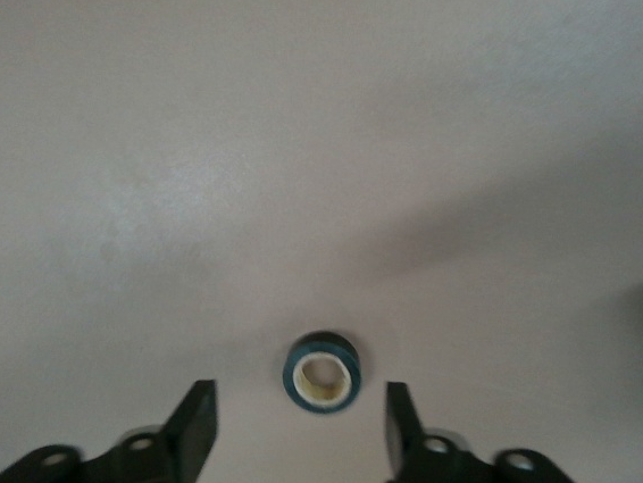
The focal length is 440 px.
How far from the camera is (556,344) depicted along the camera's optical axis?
0.29 metres

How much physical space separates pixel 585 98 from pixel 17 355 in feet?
1.36

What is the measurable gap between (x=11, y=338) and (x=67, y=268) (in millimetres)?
73

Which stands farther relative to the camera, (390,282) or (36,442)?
(36,442)

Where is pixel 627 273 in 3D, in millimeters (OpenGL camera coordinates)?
(194, -20, -274)

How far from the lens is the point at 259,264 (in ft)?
0.95

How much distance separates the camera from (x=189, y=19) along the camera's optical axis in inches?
10.25

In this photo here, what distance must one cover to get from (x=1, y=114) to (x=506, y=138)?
1.026 feet

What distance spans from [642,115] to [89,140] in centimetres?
33.5

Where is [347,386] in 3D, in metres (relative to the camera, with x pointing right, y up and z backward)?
(0.017, -0.096, -0.288)

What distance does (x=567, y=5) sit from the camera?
9.64 inches

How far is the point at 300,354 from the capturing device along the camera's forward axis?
0.934 ft

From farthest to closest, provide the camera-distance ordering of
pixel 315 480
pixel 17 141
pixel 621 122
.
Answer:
pixel 315 480
pixel 17 141
pixel 621 122

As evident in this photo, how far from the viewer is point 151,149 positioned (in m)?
0.28

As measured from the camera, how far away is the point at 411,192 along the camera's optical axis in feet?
0.90

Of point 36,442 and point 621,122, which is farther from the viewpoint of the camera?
point 36,442

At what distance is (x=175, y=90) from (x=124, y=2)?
5.6 centimetres

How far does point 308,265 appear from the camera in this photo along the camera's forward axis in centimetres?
28.8

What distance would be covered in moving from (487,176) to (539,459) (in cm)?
19.5

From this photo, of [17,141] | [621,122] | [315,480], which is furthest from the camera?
[315,480]

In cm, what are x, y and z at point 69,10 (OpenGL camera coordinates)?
(-14.9, 13.6, -26.4)

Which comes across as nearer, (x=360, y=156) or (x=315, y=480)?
(x=360, y=156)

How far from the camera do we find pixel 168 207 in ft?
0.94
